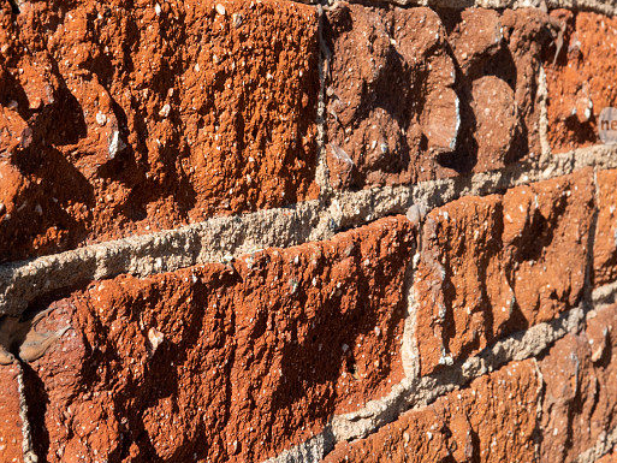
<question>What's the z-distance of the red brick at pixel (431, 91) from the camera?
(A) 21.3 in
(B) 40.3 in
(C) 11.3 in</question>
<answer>A</answer>
